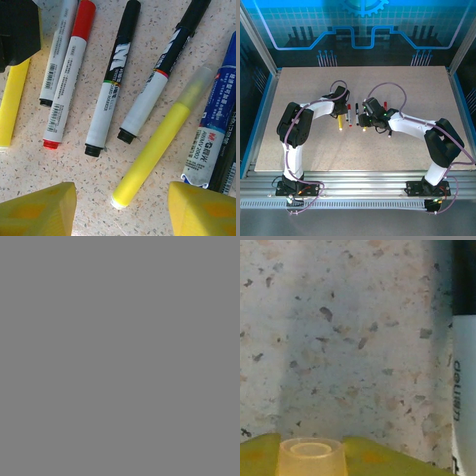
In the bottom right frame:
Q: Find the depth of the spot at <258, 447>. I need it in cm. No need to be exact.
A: 8 centimetres or so.
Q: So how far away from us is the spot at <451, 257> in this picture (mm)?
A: 99 millimetres, roughly.
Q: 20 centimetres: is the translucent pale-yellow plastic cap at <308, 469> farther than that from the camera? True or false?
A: False.
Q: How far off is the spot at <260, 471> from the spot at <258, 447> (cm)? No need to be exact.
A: Around 1 centimetre, point to point.
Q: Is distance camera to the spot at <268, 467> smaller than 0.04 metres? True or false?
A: False.
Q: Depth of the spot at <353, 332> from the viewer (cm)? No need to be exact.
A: The camera is 10 centimetres from the spot at <353, 332>.
